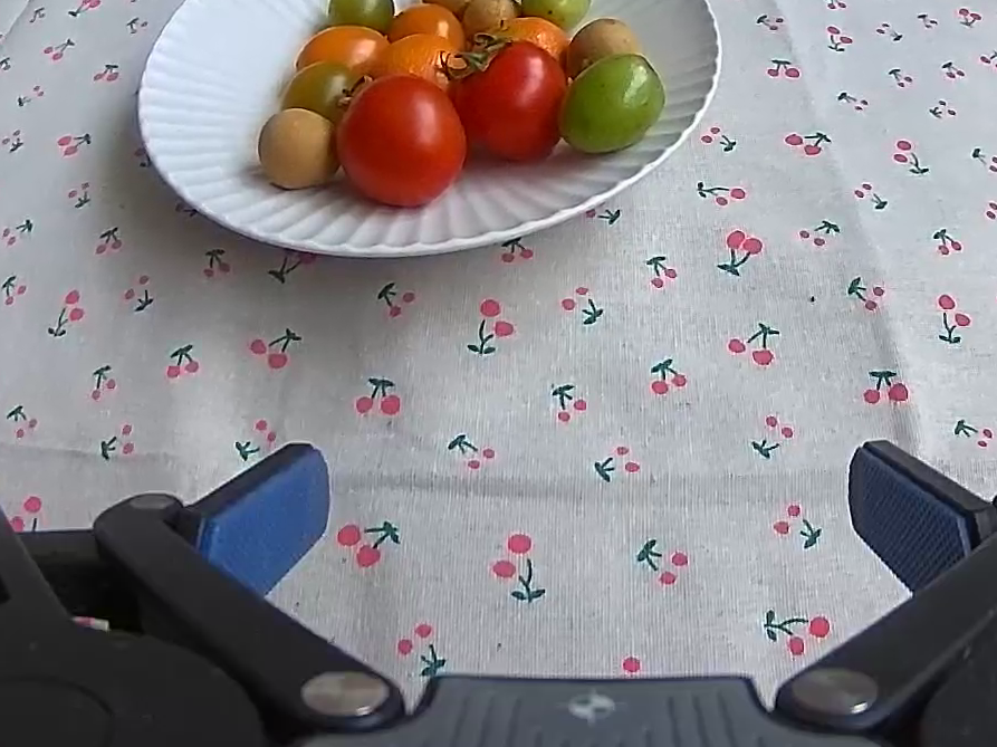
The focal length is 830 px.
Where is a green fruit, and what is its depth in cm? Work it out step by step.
Pixel: (616, 96)
Opposite edges: (571, 145), (650, 65)
Span in the image = sqrt((650 - 571)^2 + (145 - 65)^2) = 112 px
Physical span: about 3.5 cm
Distance = focal length * physical span / span in the image = 830 * 3.5 / 112 = 25.9 cm
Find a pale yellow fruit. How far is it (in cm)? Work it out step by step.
Pixel: (294, 142)
Opposite edges: (291, 109), (301, 188)
Span in the image = sqrt((301 - 291)^2 + (188 - 109)^2) = 80 px
Physical span: about 2.5 cm
Distance = focal length * physical span / span in the image = 830 * 2.5 / 80 = 25.9 cm
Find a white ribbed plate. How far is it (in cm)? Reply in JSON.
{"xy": [219, 61], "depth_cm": 29.1}
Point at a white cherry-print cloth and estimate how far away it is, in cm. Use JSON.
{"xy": [932, 222], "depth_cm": 28.6}
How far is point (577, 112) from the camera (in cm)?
25.3
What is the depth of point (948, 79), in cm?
34.4
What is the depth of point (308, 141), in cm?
24.3
